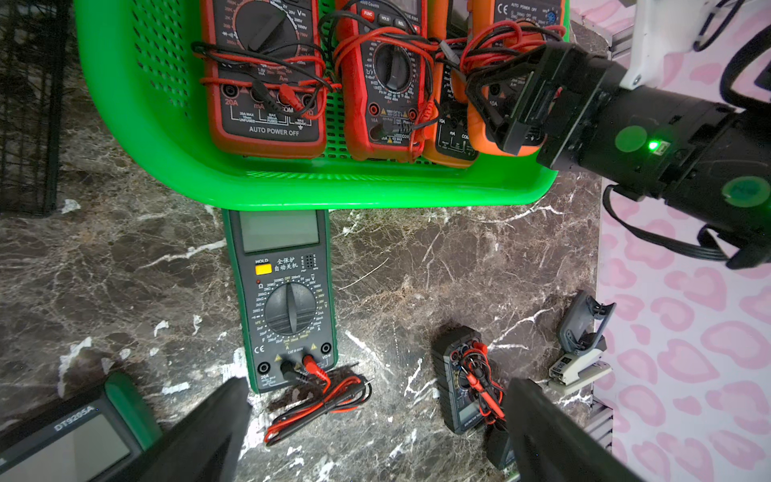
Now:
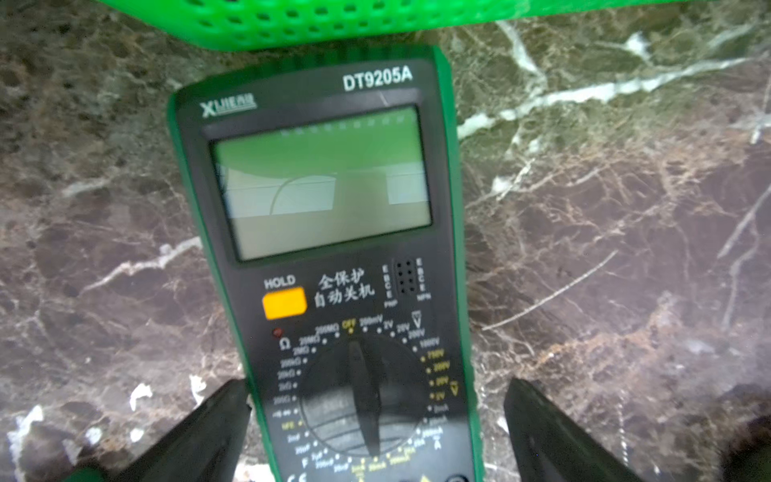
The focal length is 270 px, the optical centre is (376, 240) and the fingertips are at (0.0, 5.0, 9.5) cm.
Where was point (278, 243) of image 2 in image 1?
[261, 245]
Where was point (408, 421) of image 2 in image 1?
[308, 318]
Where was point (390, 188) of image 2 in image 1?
[304, 228]
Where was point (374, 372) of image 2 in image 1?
[295, 297]
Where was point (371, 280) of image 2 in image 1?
[296, 261]
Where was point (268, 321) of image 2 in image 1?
[256, 276]
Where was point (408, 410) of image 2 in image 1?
[308, 312]
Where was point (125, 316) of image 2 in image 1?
[161, 282]
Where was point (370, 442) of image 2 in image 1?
[292, 327]
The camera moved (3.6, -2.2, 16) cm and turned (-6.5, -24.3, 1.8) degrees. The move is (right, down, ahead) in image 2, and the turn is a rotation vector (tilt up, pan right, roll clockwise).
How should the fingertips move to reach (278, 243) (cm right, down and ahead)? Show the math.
In image 1: (261, 245)
Lens distortion: small
Corrected for the turn = (261, 245) rotated by (6.5, 24.3, -1.8) degrees = (381, 216)
Parallax in x = 381 − 278 = 103 px
Pixels from centre = 381 − 376 = 5 px
Depth = (focal length × move right − pixels from centre × move ahead) / parallax = (270 × 3.6 − 5 × 16) / 103 = (972 − 80) / 103 = 892 / 103 = 8.7 cm
Right of the camera = (x − centre x) × depth / focal length = (278 − 376) × 8.7 / 270 = -3.2 cm
Down from the camera = (y − centre y) × depth / focal length = (243 − 240) × 8.7 / 270 = 0.1 cm
Offset = (right, down, depth) − fingertips = (-3.2, 0.1, 8.7) − (0.0, 5.0, 9.5) = (-3.2, -4.9, -0.8) cm
Would the fingertips close on that exact spot? no
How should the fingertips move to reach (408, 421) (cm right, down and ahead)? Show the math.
In image 1: (308, 318)
Lens distortion: small
Corrected for the turn = (308, 318) rotated by (6.5, 24.3, -1.8) degrees = (427, 285)
Parallax in y = 285 − 421 = -136 px
Pixels from centre = 285 − 240 = 45 px
Depth = (focal length × move down − pixels from centre × move ahead) / parallax = (270 × (-2.2) − 45 × 16) / (-136) = (-594 − 720) / (-136) = -1314 / (-136) = 9.7 cm
Right of the camera ≈ 1.1 cm
Down from the camera ≈ 6.0 cm
Offset = (right, down, depth) − fingertips = (1.1, 6.0, 9.7) − (0.0, 5.0, 9.5) = (1.1, 1.0, 0.2) cm
Would the fingertips close on that exact spot? yes
